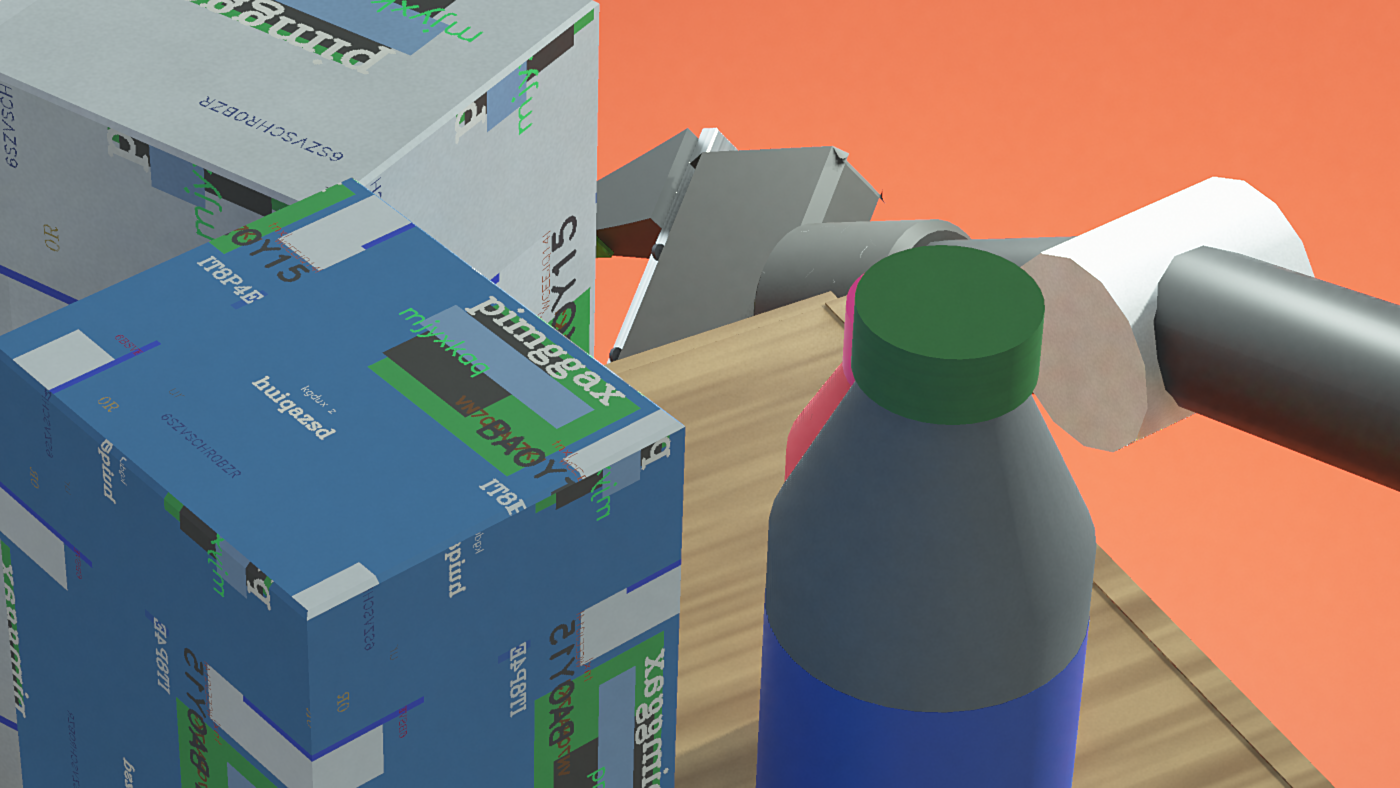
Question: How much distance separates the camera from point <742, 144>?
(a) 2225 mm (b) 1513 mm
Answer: (b) 1513 mm

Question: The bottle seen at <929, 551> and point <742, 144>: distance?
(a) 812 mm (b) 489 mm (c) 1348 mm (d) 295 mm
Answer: (a) 812 mm

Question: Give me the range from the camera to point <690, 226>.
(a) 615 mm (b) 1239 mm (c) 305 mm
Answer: (b) 1239 mm

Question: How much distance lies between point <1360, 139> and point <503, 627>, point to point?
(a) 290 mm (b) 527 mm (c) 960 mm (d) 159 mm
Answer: (c) 960 mm

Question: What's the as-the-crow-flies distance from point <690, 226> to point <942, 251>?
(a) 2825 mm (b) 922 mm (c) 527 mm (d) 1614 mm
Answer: (c) 527 mm

